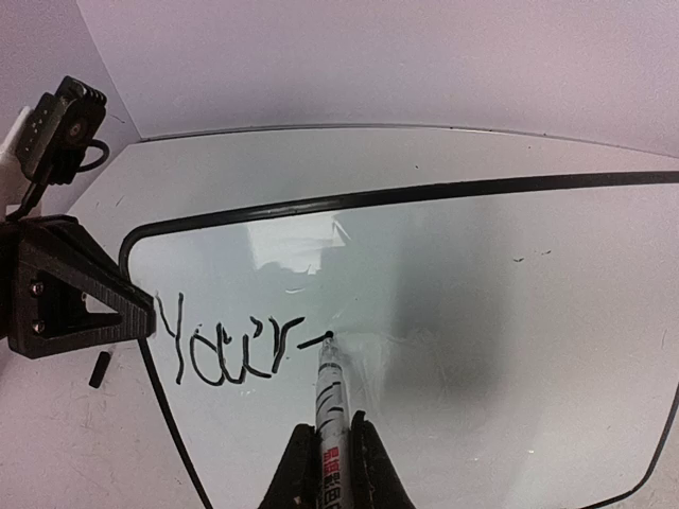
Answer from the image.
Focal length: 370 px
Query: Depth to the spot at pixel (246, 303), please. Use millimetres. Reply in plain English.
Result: The range from the camera to the spot at pixel (246, 303) is 149 millimeters.
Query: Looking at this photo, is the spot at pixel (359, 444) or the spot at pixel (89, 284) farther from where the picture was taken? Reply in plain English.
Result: In terms of distance to the camera, between the spot at pixel (359, 444) and the spot at pixel (89, 284) the larger belongs to the spot at pixel (89, 284).
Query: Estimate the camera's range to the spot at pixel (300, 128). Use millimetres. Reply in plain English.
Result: The depth of the spot at pixel (300, 128) is 590 millimeters.
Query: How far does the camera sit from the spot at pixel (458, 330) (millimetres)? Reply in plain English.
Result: The spot at pixel (458, 330) sits 141 millimeters from the camera.
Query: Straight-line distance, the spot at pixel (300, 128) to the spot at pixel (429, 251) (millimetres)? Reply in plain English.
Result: Taking depth into account, the spot at pixel (300, 128) and the spot at pixel (429, 251) are 512 millimeters apart.
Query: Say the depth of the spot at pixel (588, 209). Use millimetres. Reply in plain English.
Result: From the lens, the spot at pixel (588, 209) is about 121 millimeters away.
